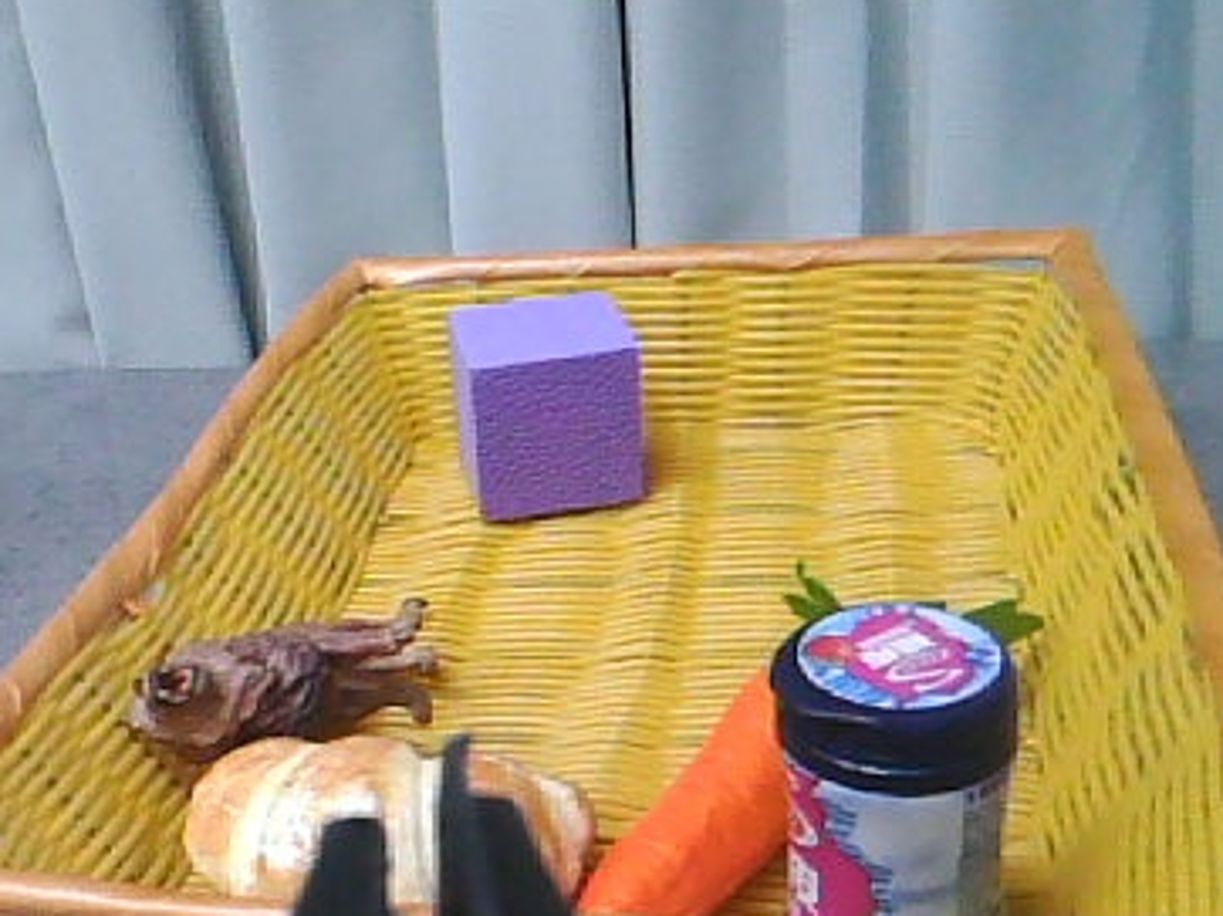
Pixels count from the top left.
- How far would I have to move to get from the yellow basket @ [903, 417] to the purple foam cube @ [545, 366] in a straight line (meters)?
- 0.154m.
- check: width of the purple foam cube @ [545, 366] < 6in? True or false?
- True.
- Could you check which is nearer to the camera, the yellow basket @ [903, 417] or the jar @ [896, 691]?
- The jar.
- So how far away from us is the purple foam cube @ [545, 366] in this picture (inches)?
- 22.3in.
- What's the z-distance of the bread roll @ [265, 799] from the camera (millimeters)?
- 377mm.
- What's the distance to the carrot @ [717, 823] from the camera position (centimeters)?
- 38.4cm.
